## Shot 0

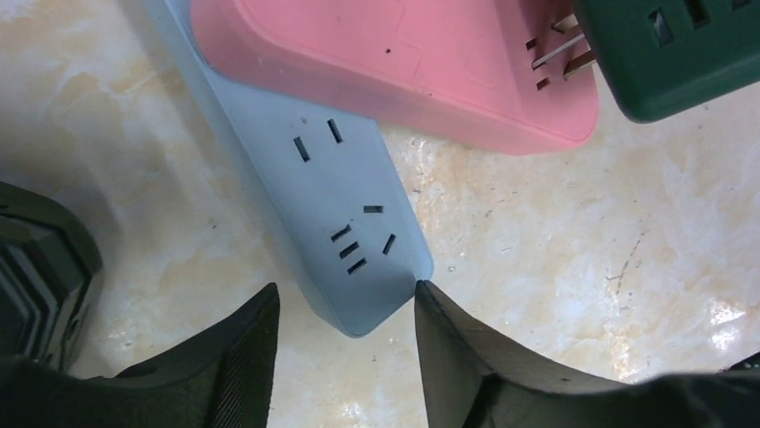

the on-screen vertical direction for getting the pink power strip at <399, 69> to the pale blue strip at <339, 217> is down
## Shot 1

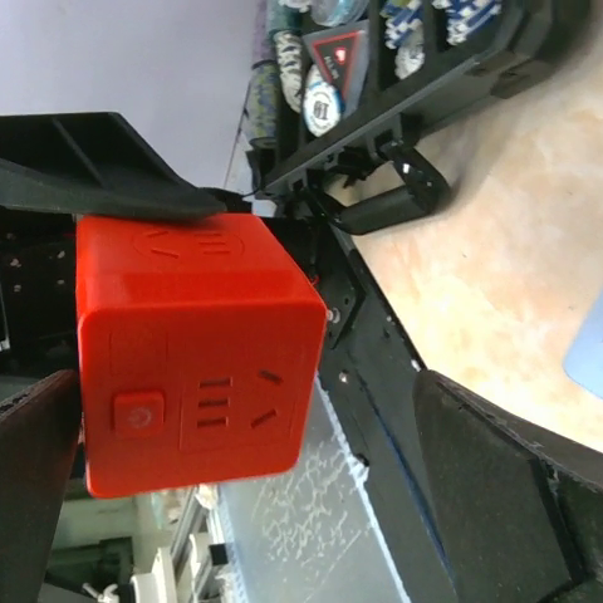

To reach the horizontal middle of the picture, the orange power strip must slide right.
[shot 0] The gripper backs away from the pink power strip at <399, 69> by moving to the left.
